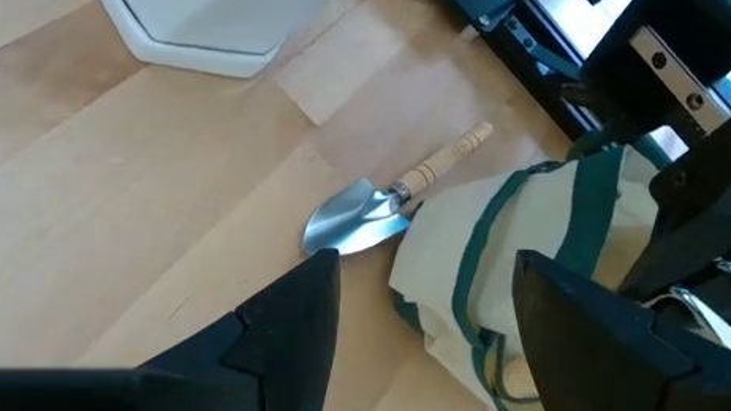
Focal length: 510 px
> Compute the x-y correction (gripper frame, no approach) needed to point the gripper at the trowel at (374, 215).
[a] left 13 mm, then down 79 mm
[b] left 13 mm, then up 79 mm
[a] left 13 mm, then down 79 mm
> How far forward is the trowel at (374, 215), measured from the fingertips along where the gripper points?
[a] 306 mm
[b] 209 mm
[b] 209 mm
